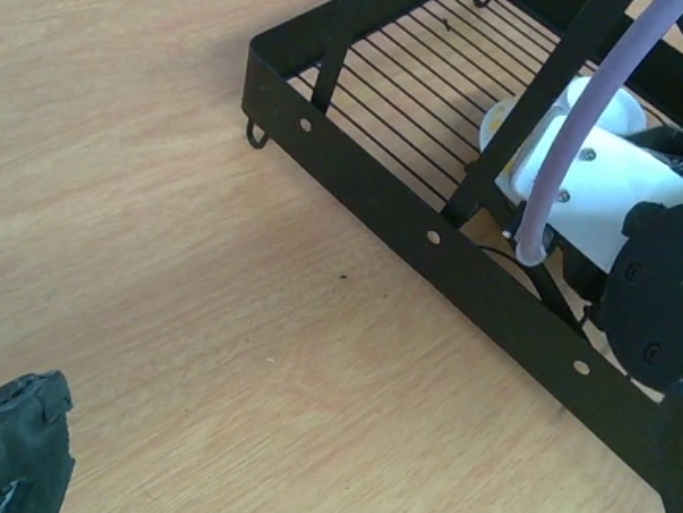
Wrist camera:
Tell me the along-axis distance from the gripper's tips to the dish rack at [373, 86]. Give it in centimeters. The forward offset of the dish rack at [373, 86] from the gripper's fingertips along the gripper's axis is 38.0 cm.
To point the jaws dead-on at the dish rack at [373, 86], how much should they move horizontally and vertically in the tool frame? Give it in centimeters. In the gripper's own frame, pointing the fingers straight at the dish rack at [373, 86] calls for a shift of 0.6 cm to the right and 5.8 cm down.
